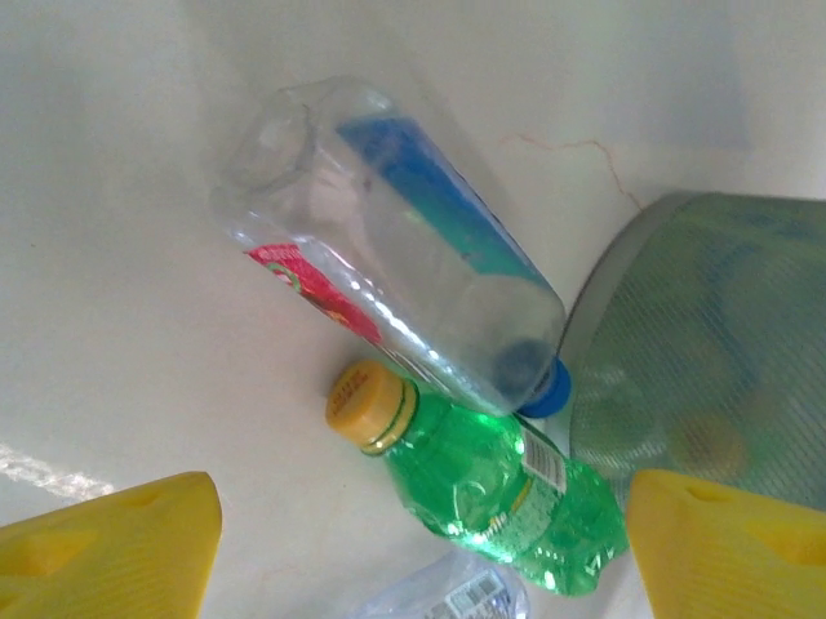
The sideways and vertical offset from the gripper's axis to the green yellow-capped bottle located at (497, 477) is 2.9 centimetres right and 6.8 centimetres down.
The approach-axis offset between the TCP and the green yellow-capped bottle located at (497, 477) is 7.5 centimetres.
